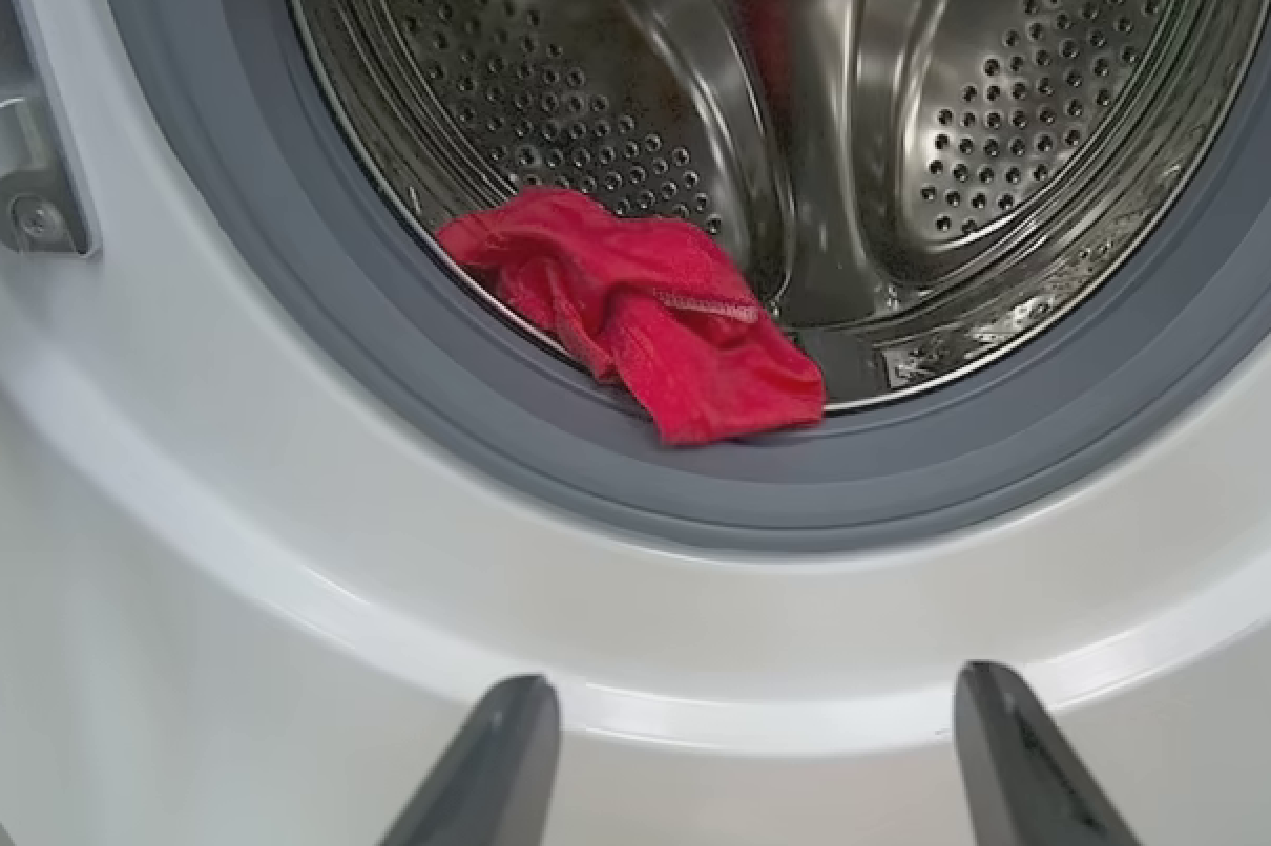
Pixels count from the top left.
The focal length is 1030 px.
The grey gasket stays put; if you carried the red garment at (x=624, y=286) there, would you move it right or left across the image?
Right.

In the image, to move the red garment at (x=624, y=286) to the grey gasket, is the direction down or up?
Down.

